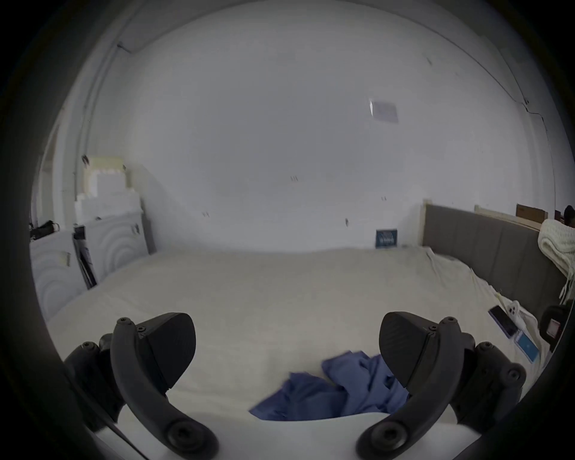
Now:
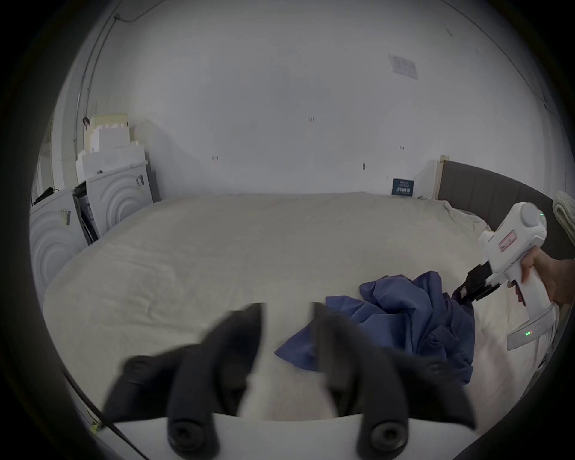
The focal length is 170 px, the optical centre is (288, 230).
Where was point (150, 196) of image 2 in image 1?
[146, 246]
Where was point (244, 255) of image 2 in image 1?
[227, 328]
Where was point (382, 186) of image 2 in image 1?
[366, 239]
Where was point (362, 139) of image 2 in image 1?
[344, 195]
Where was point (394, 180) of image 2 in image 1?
[377, 231]
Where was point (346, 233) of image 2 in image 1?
[320, 303]
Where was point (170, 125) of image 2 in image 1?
[164, 177]
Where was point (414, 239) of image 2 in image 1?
[387, 304]
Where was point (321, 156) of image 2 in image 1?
[304, 215]
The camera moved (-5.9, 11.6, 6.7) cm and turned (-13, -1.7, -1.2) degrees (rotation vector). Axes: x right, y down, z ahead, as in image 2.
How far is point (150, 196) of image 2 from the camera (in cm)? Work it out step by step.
Match in image 1: (146, 246)
Lens distortion: too large to triangulate
Depth by eye ~ 103.8 cm
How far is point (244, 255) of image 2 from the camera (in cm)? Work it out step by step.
Match in image 1: (227, 328)
Lens distortion: too large to triangulate
Depth by eye ~ 41.1 cm
